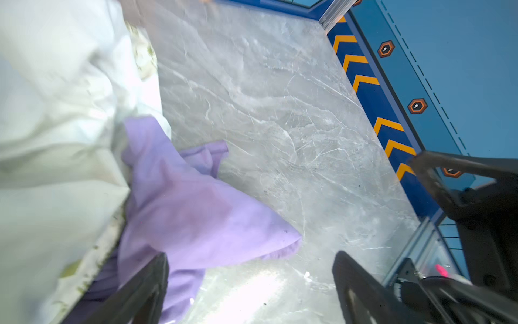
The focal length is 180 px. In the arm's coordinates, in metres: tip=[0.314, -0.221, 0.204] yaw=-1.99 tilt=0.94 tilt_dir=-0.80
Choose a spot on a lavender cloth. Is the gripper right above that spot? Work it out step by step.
Lavender cloth: pixel (193, 218)
Where the gripper would land: (204, 252)
Offset right in the picture ~ -0.014 m
Offset up in the picture ~ 0.029 m
Picture right, in the arm's axes = (cos(yaw), sin(yaw)) = (cos(-1.99), sin(-1.99)) = (-0.407, -0.913)
Picture up, in the arm's axes = (-sin(yaw), cos(yaw)) = (0.913, -0.407)
Move = offset right * picture right + offset up * picture up = -0.014 * (-0.407, -0.913) + 0.029 * (0.913, -0.407) = (0.032, 0.001) m
New position = tip + move = (0.314, -0.221) + (0.032, 0.001) = (0.346, -0.220) m
Length of the move = sqrt(0.032**2 + 0.001**2) = 0.032 m
Lined up (within 0.02 m)? 0.032 >= 0.02, so no
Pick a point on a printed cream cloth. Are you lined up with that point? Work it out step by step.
Printed cream cloth: pixel (79, 77)
Where the gripper would land: (204, 252)
Offset right in the picture ~ -0.122 m
Offset up in the picture ~ 0.129 m
Picture right, in the arm's axes = (cos(yaw), sin(yaw)) = (cos(-1.99), sin(-1.99)) = (-0.407, -0.913)
Picture up, in the arm's axes = (-sin(yaw), cos(yaw)) = (0.913, -0.407)
Move = offset right * picture right + offset up * picture up = -0.122 * (-0.407, -0.913) + 0.129 * (0.913, -0.407) = (0.167, 0.059) m
New position = tip + move = (0.314, -0.221) + (0.167, 0.059) = (0.481, -0.162) m
Length of the move = sqrt(0.167**2 + 0.059**2) = 0.177 m
Lined up (within 0.02 m)? 0.177 >= 0.02, so no
